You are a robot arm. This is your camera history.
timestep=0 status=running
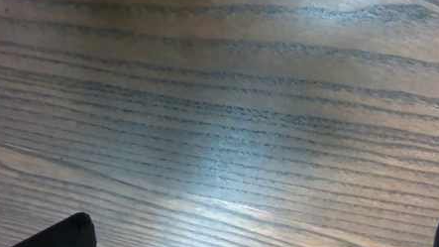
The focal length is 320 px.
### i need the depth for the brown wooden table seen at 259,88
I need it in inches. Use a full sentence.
The brown wooden table seen at 259,88 appears at a camera distance of 5.4 inches.

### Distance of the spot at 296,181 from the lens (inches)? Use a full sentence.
The distance between the lens and the spot at 296,181 is 6.3 inches.

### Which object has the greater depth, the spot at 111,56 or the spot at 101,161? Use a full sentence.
Of the spot at 111,56 and the spot at 101,161, the more distant from the viewpoint is the spot at 101,161.

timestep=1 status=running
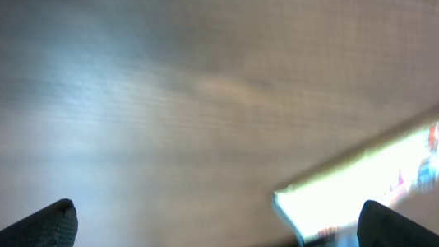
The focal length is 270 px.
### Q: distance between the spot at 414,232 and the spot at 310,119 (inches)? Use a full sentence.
Going straight from the spot at 414,232 to the spot at 310,119 covers 6.6 inches.

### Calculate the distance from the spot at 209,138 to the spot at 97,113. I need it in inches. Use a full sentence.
The spot at 209,138 and the spot at 97,113 sit about 3.3 inches from each other.

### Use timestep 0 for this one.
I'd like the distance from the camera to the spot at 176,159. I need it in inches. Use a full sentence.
The camera's distance to the spot at 176,159 comes out to 6.3 inches.

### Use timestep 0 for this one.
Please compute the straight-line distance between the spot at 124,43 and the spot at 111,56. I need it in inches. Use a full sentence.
The direct distance between the spot at 124,43 and the spot at 111,56 works out to 0.3 inches.

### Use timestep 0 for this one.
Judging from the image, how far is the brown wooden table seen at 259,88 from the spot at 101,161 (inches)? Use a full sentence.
The brown wooden table seen at 259,88 and the spot at 101,161 are 3.3 inches apart.

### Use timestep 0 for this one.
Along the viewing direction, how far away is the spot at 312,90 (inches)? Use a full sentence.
The spot at 312,90 lies at roughly 5.3 inches from the camera.

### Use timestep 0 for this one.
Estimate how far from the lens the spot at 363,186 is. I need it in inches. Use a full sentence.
The scene depth at the spot at 363,186 is 6.2 inches.

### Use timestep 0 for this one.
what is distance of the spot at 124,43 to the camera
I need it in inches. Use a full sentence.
From where the picture was taken, the spot at 124,43 is about 5.2 inches away.

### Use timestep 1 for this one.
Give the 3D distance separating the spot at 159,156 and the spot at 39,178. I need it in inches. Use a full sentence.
A straight line from the spot at 159,156 to the spot at 39,178 would be 3.2 inches long.

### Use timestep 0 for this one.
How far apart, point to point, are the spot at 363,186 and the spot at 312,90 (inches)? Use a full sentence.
The real-world distance between the spot at 363,186 and the spot at 312,90 is approximately 2.4 inches.

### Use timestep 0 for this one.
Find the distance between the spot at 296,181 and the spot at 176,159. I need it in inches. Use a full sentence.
Taking depth into account, the spot at 296,181 and the spot at 176,159 are 2.4 inches apart.

